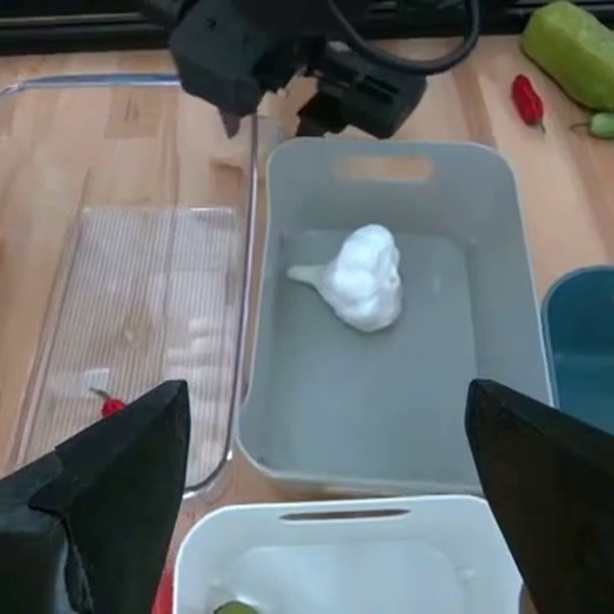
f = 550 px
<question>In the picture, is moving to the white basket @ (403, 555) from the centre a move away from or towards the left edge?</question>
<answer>away from</answer>
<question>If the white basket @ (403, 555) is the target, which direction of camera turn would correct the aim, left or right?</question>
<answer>right</answer>
